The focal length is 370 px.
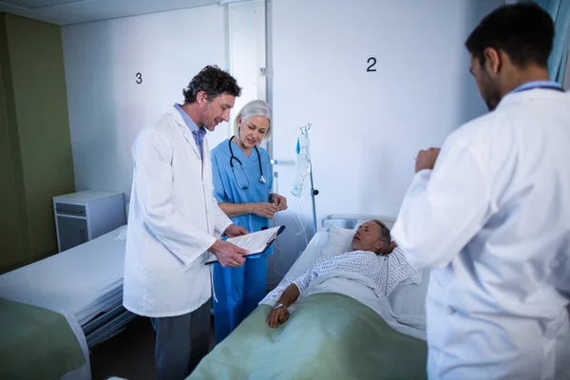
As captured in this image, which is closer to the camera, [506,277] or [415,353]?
[506,277]

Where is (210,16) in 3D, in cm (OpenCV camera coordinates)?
(-56, -131, 283)

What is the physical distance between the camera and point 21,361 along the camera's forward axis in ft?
5.09

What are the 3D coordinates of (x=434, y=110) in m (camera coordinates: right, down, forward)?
(0.96, -0.51, 2.39)

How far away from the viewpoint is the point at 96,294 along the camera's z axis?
2.00 m

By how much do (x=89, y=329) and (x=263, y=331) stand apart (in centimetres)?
109

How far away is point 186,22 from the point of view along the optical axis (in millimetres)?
2908

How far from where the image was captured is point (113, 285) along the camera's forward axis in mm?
2105

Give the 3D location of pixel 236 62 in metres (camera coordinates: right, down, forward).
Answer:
(-0.36, -0.95, 2.76)

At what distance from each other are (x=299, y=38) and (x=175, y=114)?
4.72ft

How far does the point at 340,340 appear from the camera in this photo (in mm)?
1283

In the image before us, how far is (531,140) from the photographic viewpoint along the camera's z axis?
73 centimetres

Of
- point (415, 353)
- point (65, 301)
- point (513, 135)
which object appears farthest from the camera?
point (65, 301)

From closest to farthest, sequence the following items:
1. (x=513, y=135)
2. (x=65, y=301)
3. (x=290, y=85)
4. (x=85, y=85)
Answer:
(x=513, y=135), (x=65, y=301), (x=290, y=85), (x=85, y=85)

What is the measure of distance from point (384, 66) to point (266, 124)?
94cm

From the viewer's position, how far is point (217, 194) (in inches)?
82.7

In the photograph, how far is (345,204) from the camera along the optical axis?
2.71 metres

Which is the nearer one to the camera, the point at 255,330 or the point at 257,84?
the point at 255,330

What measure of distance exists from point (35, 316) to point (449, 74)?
260cm

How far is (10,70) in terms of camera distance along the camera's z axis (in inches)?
119

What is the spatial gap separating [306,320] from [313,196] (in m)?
1.16

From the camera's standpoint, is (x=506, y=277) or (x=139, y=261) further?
(x=139, y=261)

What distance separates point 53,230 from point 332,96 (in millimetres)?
2879
